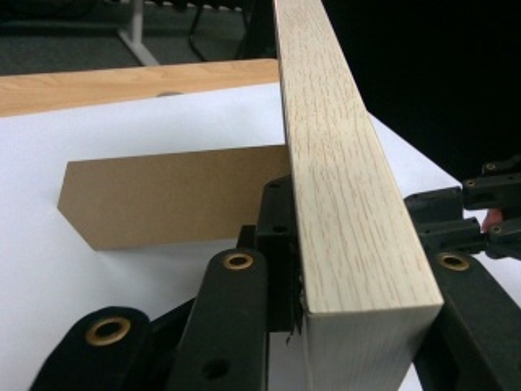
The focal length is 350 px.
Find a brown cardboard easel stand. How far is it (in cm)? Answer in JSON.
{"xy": [166, 196], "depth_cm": 23.8}
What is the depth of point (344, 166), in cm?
8.6
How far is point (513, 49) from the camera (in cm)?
65.0
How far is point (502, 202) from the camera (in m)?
0.226
